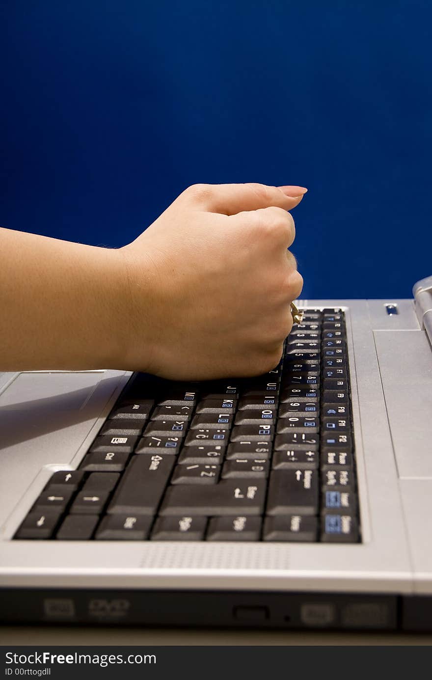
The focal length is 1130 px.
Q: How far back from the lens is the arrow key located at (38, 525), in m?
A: 0.363 meters or so.
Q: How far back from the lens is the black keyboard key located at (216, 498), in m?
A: 0.374 meters or so.
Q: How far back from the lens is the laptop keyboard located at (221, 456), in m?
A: 0.407 meters or so.
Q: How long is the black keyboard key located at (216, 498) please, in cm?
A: Maybe 3.4 centimeters.
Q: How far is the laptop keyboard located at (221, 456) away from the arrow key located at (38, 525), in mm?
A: Estimated: 76 millimeters.
